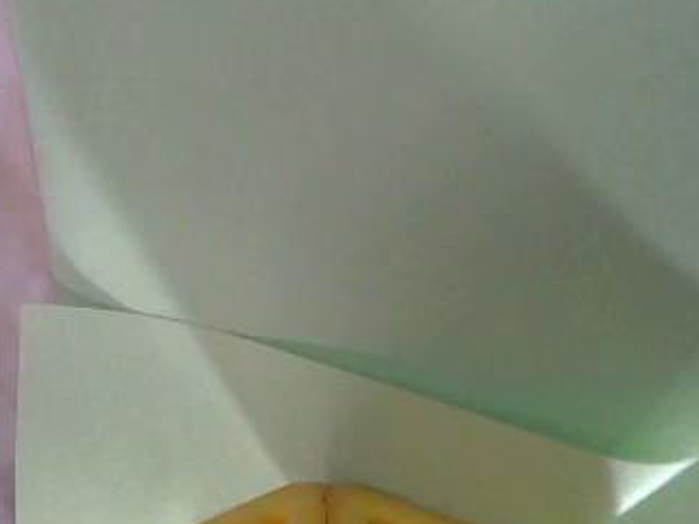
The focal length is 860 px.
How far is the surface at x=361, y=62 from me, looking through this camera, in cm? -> 7.6
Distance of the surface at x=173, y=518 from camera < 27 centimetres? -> yes
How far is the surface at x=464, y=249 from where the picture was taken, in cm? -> 7.4
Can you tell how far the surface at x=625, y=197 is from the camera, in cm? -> 6.3
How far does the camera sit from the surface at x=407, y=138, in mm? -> 75
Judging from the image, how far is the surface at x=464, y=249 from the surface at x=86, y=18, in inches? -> 2.3
